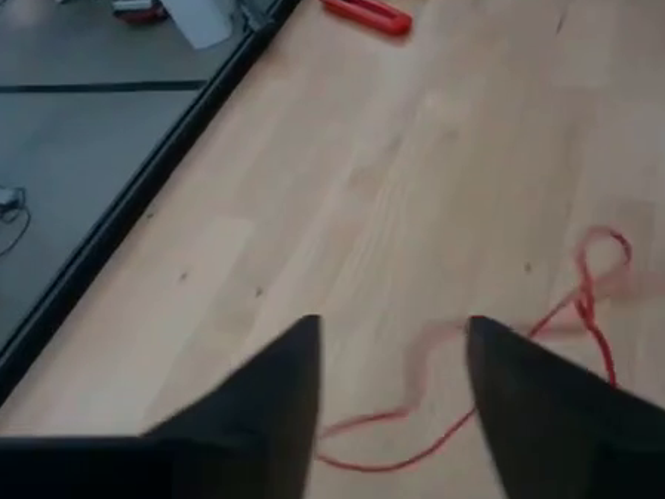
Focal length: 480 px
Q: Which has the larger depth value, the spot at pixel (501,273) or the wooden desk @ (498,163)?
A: wooden desk @ (498,163)
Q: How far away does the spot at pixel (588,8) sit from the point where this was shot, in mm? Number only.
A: 385
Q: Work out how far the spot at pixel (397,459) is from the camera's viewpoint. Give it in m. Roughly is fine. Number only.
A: 0.24
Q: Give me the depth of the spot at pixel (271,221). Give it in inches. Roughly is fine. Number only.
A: 15
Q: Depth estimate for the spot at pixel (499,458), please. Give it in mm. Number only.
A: 87
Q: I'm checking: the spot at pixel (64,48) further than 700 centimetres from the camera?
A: no
